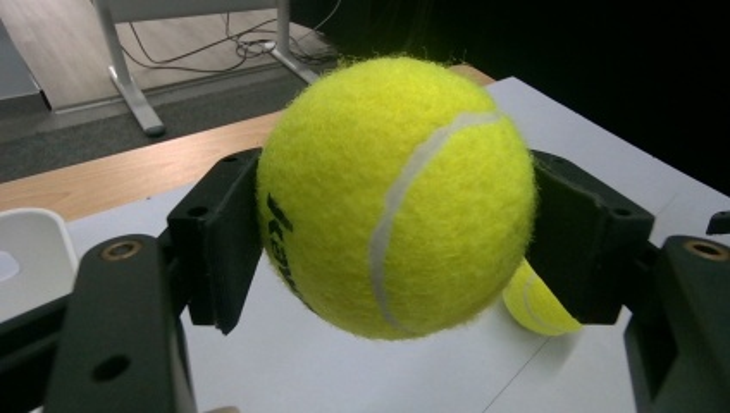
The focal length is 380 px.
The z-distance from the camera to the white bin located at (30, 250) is 20.1 cm.
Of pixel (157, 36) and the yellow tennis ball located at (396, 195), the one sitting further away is pixel (157, 36).
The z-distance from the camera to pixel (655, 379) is 6.7 cm.
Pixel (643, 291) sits 7.5 cm from the camera.
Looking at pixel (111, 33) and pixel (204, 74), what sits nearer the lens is pixel (111, 33).
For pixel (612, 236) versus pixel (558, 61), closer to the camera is pixel (612, 236).
